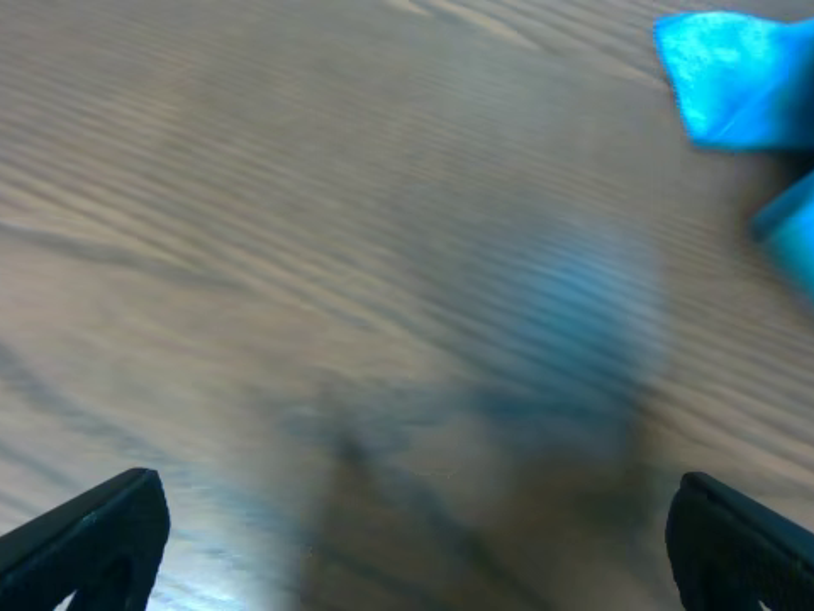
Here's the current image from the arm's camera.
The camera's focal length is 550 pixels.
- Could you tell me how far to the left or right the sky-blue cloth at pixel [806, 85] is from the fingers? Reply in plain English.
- About 19.0 centimetres to the right.
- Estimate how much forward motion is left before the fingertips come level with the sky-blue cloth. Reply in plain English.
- Around 21.3 centimetres to go.
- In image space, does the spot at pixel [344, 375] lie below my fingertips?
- No.
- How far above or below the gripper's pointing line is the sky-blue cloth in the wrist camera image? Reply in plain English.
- Looks like 5.2 centimetres up.
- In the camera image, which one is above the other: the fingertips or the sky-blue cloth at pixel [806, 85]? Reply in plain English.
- The sky-blue cloth at pixel [806, 85] appears above the fingertips in the camera image.
